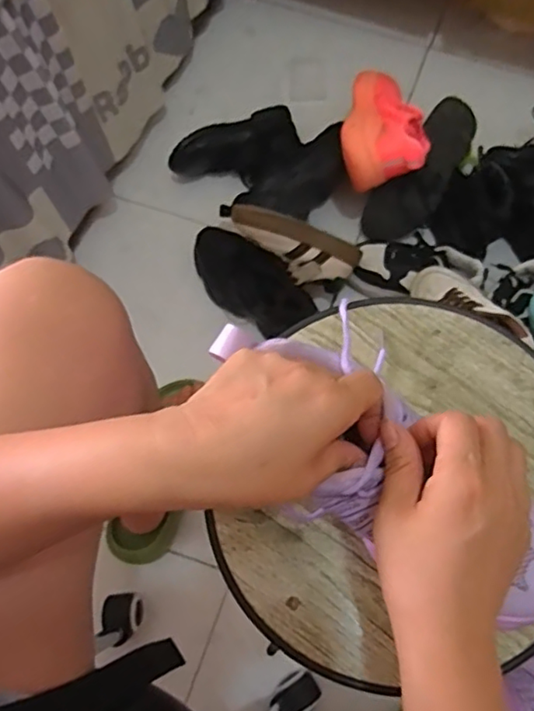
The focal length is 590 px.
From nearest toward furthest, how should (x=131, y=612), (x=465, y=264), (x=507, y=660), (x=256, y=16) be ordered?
(x=507, y=660)
(x=131, y=612)
(x=465, y=264)
(x=256, y=16)

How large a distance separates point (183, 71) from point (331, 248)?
1.528ft

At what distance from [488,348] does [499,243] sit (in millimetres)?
568

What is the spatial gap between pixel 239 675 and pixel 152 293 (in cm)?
53.9

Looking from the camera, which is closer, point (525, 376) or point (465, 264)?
point (525, 376)

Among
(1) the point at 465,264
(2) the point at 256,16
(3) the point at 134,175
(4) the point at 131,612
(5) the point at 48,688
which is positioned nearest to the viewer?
(5) the point at 48,688

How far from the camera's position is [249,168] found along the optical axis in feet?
3.227

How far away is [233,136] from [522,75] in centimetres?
53.1

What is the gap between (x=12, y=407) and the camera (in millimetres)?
377

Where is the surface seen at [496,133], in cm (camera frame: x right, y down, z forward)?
(37.5, -36.0, 94.9)

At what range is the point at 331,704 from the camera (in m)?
0.704

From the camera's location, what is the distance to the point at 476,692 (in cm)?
23.9

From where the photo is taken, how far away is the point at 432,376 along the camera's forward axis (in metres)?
0.432

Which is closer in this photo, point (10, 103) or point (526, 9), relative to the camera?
point (10, 103)

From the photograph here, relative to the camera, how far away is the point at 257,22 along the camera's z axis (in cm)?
112.4

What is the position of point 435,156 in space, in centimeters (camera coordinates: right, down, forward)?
(25.9, -30.0, 89.5)

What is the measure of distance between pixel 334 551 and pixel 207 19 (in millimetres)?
1047

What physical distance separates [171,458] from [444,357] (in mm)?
248

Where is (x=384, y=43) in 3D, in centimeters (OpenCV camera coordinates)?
(21.7, -55.9, 108.9)

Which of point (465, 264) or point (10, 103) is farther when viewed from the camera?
point (465, 264)

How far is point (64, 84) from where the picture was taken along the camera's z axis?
2.681 ft

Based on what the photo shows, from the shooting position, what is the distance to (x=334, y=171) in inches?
35.44

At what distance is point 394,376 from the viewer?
43.1 cm
